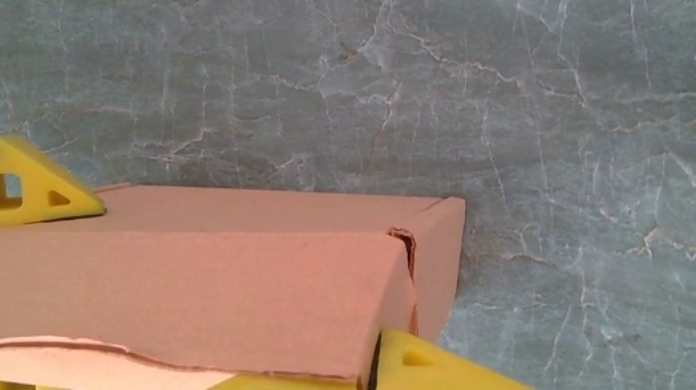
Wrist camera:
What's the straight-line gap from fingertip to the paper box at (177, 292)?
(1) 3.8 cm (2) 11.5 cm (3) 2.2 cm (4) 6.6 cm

1

